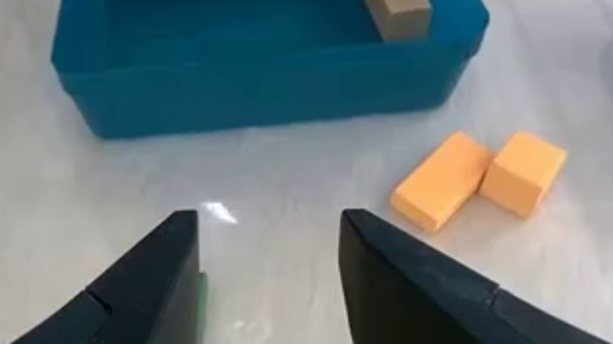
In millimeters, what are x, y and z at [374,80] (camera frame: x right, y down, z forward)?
(38, -54, 375)

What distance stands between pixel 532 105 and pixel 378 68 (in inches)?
4.52

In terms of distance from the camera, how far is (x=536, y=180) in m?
0.34

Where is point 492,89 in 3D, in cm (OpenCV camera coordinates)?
(11.9, -5.4, 42.6)

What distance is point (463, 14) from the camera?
0.39 metres

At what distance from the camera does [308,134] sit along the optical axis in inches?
15.69

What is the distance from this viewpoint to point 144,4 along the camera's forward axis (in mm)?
471

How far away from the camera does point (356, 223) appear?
0.335 ft

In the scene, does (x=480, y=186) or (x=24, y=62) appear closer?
(x=480, y=186)

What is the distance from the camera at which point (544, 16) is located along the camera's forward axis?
1.550ft

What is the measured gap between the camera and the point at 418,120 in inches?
16.05

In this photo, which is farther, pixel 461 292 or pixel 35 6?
pixel 35 6

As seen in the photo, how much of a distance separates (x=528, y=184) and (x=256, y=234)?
5.74 inches

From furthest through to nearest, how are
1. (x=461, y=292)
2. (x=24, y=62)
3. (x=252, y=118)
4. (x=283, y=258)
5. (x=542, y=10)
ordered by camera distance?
(x=542, y=10)
(x=24, y=62)
(x=252, y=118)
(x=283, y=258)
(x=461, y=292)

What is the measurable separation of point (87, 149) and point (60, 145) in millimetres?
19

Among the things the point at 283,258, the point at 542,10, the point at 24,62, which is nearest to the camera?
the point at 283,258

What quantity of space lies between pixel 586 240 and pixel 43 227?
299 mm

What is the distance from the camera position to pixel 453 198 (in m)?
0.35

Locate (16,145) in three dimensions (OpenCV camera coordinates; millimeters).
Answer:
(-187, -17, 386)

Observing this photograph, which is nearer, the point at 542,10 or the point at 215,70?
the point at 215,70

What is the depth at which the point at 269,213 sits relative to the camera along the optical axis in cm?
36.2

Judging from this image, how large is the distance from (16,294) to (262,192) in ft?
0.48

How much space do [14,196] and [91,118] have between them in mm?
66
